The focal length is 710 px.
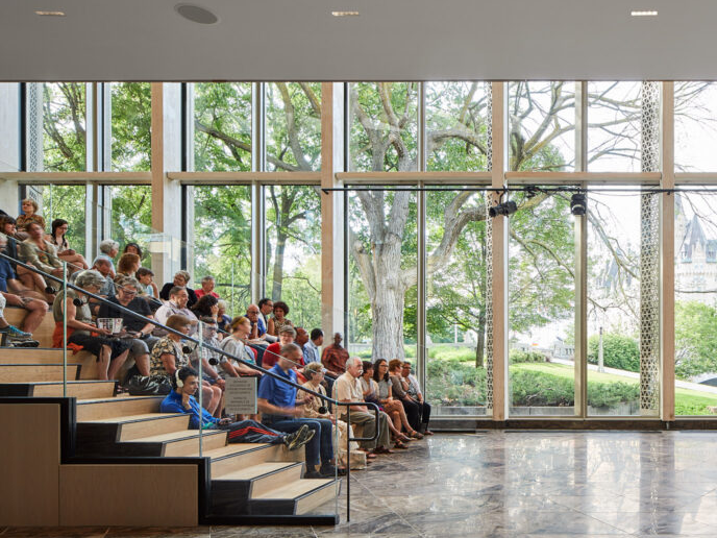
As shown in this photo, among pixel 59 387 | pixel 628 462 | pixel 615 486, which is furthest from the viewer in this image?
pixel 628 462

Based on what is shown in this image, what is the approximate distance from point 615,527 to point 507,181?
7685mm

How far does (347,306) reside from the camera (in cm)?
1226

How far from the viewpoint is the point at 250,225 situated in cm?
1238

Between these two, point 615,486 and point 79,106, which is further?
point 79,106

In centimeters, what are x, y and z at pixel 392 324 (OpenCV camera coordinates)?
(59, 95, 1216)

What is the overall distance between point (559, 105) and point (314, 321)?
573 centimetres

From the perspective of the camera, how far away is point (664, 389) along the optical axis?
1169cm

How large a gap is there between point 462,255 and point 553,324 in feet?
6.47

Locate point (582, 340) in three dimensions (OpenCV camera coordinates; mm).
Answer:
(3838, 1227, 11989)

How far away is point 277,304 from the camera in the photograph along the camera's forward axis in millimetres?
10255

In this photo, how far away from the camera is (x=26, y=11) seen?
4.91 meters

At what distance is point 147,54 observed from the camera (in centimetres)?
562

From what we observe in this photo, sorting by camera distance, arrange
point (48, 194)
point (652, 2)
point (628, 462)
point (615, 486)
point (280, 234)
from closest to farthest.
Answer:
point (652, 2) → point (615, 486) → point (628, 462) → point (48, 194) → point (280, 234)

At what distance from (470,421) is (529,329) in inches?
73.8

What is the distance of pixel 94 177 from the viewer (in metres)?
12.5

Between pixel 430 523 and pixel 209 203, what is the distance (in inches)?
328

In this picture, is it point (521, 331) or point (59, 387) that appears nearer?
point (59, 387)

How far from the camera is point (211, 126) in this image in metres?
12.7

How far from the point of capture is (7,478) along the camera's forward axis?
529 centimetres

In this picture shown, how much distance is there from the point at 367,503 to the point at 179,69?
4.00 metres

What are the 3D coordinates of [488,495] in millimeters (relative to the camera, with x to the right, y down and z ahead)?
(1201, 2093, 6536)

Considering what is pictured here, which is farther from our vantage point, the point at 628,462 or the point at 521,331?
the point at 521,331
